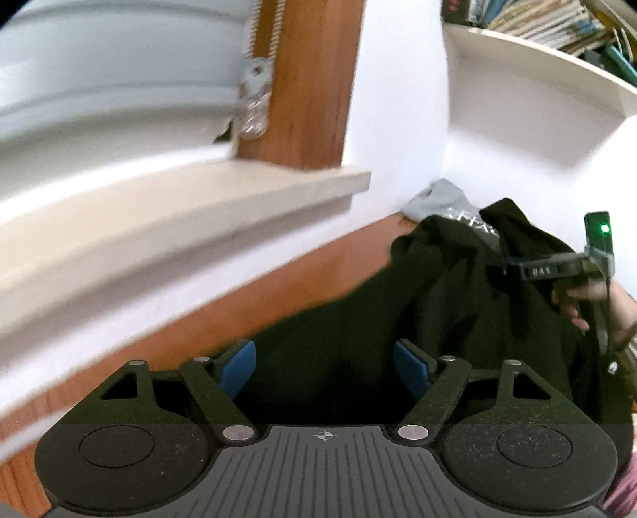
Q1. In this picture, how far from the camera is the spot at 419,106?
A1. Estimated at 0.515m.

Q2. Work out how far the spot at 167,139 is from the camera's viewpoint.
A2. The camera is 0.249m from the spot at 167,139.

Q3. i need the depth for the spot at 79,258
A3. I'd estimate 0.120m.

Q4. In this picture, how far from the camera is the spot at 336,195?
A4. Estimated at 0.319m.

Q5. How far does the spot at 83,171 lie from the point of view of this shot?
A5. Depth: 0.188m.

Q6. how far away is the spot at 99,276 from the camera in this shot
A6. Estimated at 0.134m.

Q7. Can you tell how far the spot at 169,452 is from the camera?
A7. 0.048m, roughly.

